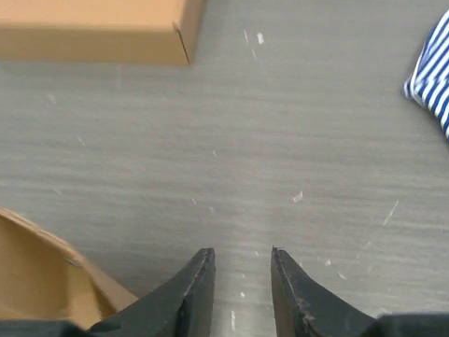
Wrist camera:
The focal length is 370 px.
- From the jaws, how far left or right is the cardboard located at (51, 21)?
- Left: 20.8 centimeters
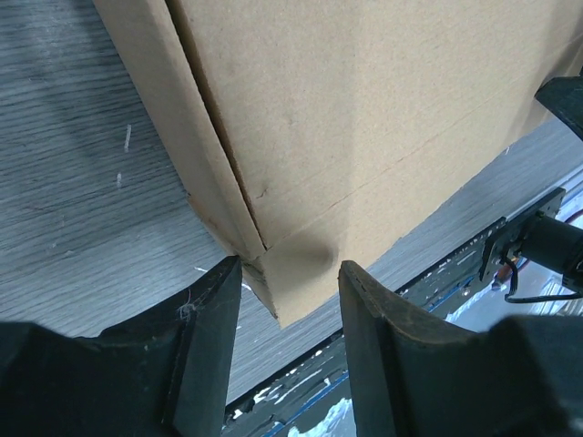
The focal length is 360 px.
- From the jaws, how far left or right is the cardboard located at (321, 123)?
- Right: 1.1 centimeters
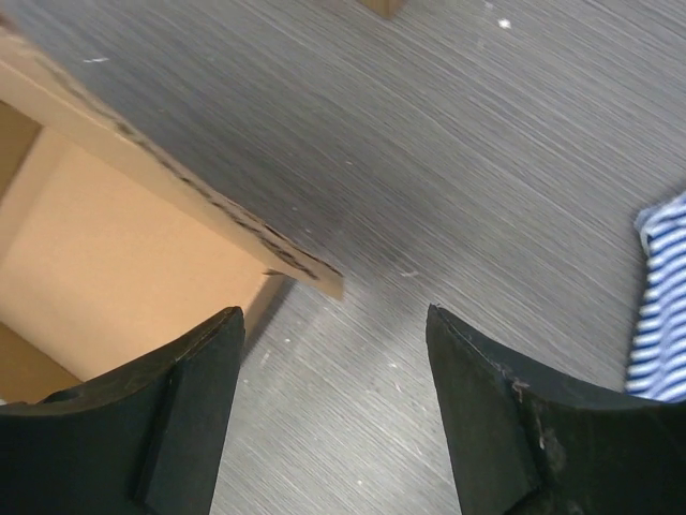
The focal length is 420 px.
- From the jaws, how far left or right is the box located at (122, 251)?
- Left: 18.7 centimeters
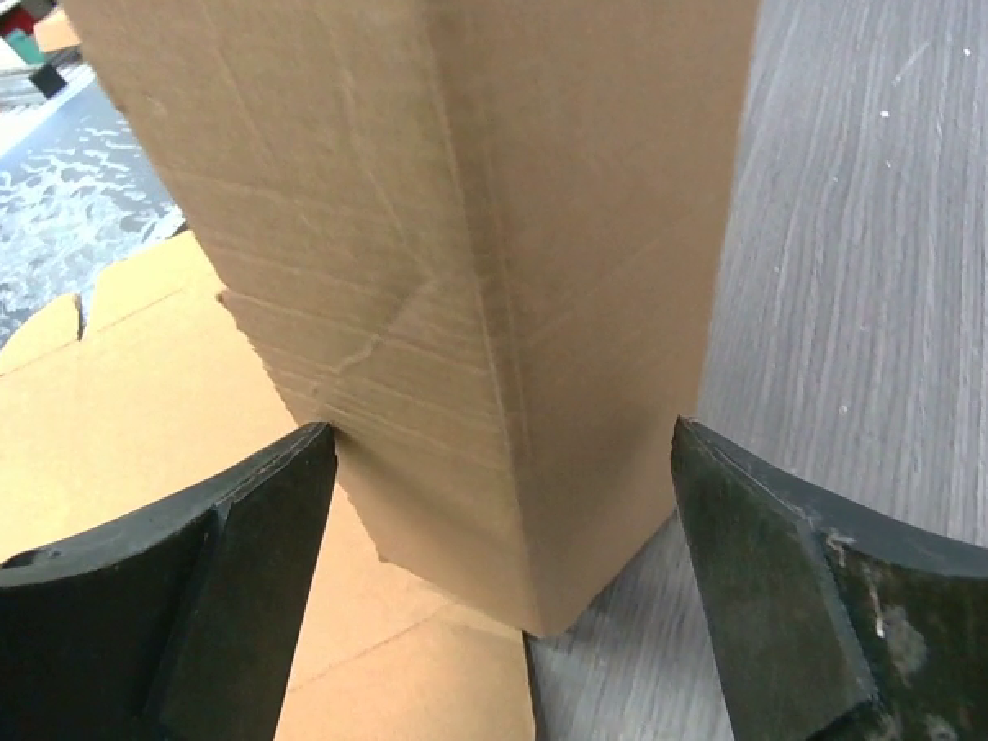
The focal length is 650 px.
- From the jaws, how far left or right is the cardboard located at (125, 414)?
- Left: 19.1 centimeters
